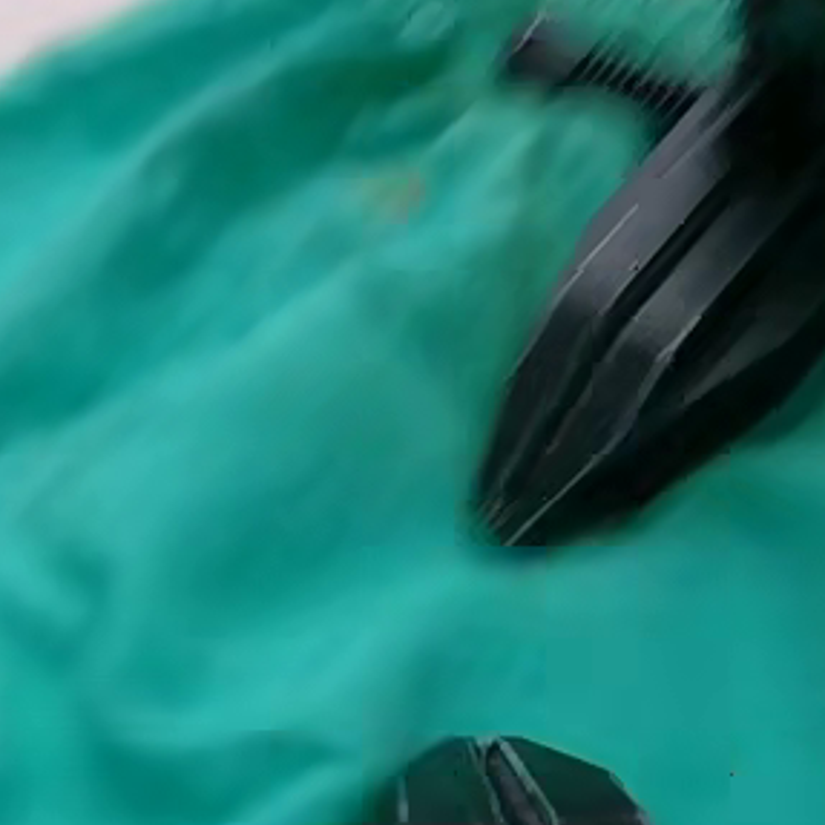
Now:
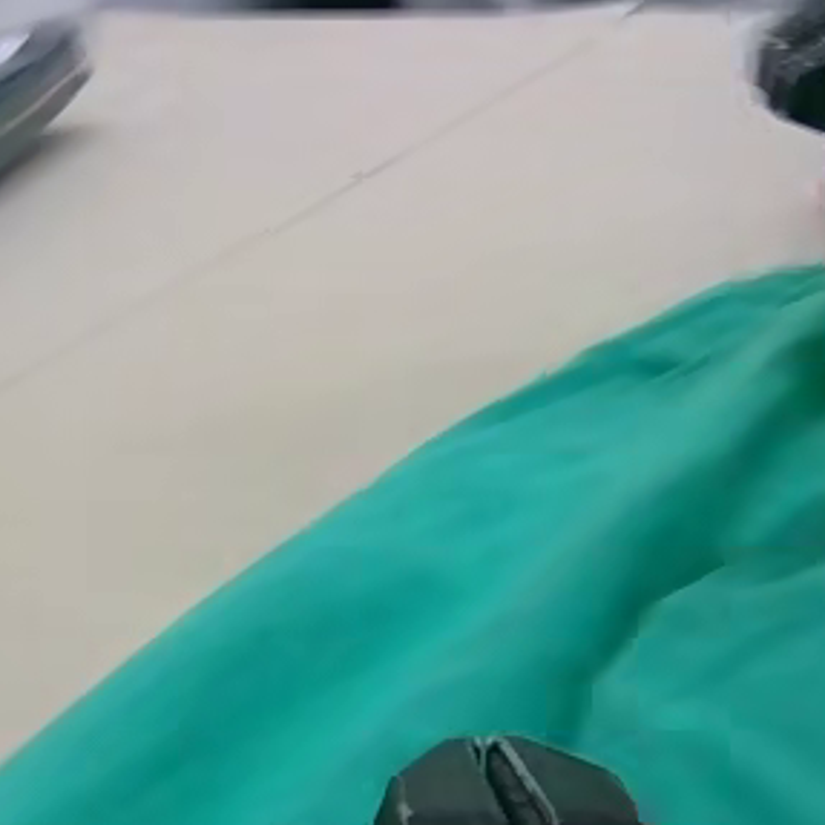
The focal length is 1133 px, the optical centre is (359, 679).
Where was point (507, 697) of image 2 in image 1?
out of view
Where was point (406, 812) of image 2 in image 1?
on the gripper
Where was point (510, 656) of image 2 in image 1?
out of view
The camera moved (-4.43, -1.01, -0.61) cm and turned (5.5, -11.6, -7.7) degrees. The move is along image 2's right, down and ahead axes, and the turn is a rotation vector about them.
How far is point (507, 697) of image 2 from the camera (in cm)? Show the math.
In image 1: out of view, so can't triangulate
Depth by eye ~ 13.5 cm
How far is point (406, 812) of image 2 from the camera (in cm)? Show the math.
In image 1: it moves with the camera, so can't triangulate
Depth by eye ~ 7.3 cm
